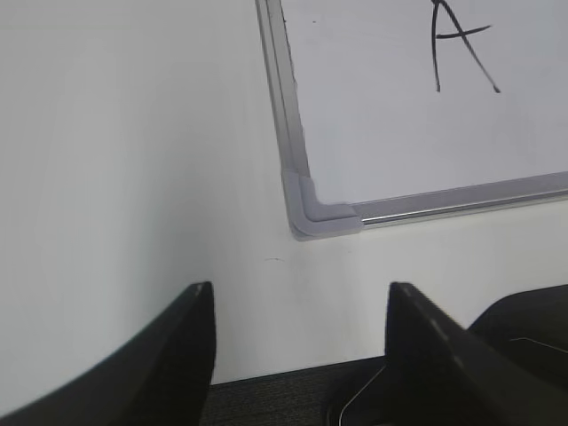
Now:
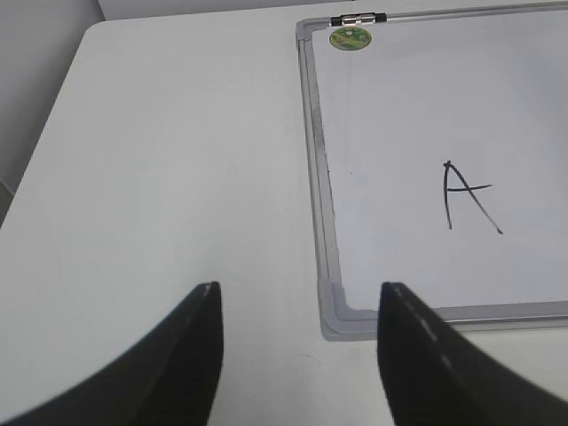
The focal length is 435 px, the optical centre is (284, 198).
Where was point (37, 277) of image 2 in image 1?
out of view
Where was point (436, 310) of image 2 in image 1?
[418, 195]
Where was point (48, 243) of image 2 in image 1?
out of view
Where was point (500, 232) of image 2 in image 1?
[497, 90]
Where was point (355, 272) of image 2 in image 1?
[325, 157]
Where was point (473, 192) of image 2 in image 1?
[467, 37]
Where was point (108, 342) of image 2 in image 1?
[41, 268]
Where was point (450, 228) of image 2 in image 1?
[438, 89]
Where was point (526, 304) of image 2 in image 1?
[519, 179]
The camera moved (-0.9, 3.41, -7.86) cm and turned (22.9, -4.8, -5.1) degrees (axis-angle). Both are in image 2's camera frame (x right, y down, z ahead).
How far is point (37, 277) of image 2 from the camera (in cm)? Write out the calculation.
Same point in image 1: out of view, so can't triangulate
Depth ≈ 39.1 cm
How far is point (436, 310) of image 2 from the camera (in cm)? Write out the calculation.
Same point in image 1: (418, 195)
Lens distortion: small
Corrected for the turn = (418, 195) rotated by (-22.9, 4.8, 5.1) degrees = (465, 397)
Parallax in y = 397 - 310 = 87 px
Pixels from centre = 397 - 198 = 199 px
Depth = (focal length · move down - pixels from centre · move ahead) / parallax = (435 · 3.41 - 199 · (-7.86)) / 87 = (1483.35 - (-1564.14)) / 87 = 3047.49 / 87 = 35.0 cm
